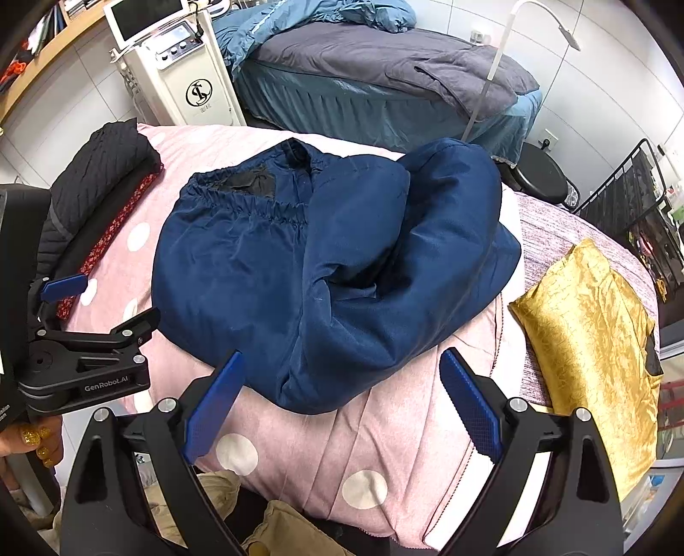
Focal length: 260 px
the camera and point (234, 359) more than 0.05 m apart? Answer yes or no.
Yes.
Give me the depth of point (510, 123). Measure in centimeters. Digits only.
59
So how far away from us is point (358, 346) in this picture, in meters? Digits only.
0.14
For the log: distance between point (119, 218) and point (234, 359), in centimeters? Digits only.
60
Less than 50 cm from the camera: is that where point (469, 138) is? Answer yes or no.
No.
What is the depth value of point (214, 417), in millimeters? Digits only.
82
